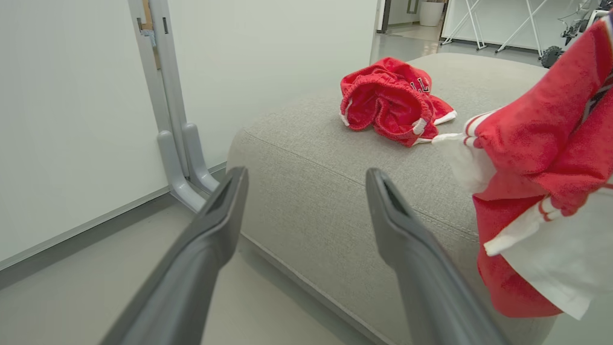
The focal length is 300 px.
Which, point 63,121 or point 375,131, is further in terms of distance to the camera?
point 63,121

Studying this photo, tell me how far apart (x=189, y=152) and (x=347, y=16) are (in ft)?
2.585

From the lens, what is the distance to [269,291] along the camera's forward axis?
2.038ft

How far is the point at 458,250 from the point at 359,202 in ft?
0.412

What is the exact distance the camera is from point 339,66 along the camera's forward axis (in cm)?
118.5

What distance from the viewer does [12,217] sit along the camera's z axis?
544mm

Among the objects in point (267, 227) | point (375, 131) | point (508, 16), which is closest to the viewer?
point (375, 131)

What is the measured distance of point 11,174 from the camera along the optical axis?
51.9cm

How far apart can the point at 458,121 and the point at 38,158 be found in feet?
2.573

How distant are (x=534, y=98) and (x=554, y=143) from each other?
0.028 meters

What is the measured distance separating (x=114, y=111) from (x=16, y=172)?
8.34 inches

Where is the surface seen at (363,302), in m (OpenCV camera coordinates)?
(0.082, 0.188, 0.436)

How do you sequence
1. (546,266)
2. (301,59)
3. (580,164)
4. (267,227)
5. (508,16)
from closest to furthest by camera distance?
(580,164) → (546,266) → (267,227) → (301,59) → (508,16)

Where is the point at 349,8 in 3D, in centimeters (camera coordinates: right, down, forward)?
(16.4, -62.3, 109.8)

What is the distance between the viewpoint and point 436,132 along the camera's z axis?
43.4 centimetres

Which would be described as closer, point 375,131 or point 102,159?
point 375,131

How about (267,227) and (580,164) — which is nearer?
(580,164)

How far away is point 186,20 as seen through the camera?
0.667m

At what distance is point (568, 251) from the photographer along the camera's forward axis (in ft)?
0.732

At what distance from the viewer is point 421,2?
4.334 metres

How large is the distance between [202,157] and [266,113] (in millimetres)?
342

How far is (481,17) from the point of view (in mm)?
3383

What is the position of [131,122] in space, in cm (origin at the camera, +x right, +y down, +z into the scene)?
(-40.3, -11.5, 66.0)
